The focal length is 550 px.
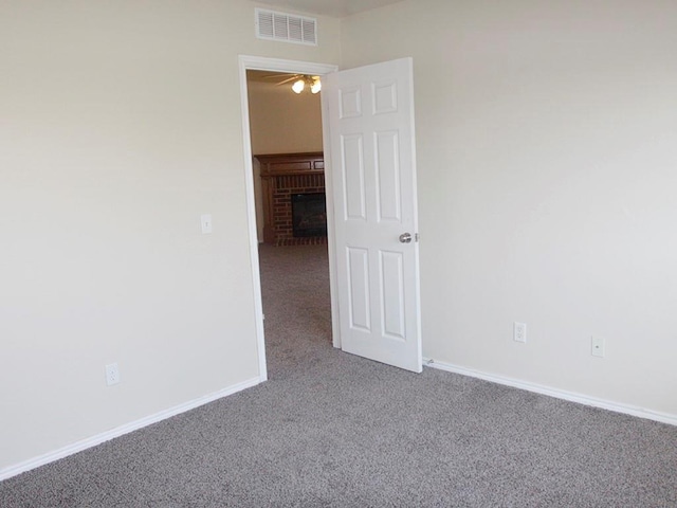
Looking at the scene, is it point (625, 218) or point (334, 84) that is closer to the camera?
point (625, 218)

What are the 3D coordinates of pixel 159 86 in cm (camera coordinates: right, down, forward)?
(-100, -93, 309)

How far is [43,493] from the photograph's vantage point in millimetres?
2523

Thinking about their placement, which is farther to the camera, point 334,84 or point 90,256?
point 334,84

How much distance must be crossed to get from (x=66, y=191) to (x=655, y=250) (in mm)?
2983

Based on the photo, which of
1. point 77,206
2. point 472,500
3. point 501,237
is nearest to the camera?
point 472,500

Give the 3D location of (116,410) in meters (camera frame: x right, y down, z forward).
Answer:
(-1.22, 0.86, 3.06)

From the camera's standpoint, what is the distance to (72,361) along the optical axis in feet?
9.42

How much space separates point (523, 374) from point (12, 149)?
3061 mm

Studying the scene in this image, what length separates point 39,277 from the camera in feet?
8.93

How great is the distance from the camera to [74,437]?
2.90m

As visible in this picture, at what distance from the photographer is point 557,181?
3.09 meters

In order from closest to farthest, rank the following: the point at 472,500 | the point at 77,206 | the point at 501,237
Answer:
the point at 472,500 < the point at 77,206 < the point at 501,237

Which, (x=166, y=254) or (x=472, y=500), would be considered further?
(x=166, y=254)

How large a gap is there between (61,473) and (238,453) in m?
0.85

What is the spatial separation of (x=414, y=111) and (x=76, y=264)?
87.7 inches

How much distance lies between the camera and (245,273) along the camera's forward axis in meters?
3.61

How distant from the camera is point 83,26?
2773 millimetres

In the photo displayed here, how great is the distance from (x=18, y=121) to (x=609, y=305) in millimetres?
3136

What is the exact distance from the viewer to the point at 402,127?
3531 millimetres

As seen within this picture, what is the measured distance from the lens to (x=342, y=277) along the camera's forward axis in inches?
163

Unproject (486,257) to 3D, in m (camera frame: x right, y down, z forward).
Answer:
(0.93, 0.02, 3.48)

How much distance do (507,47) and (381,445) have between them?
91.3 inches
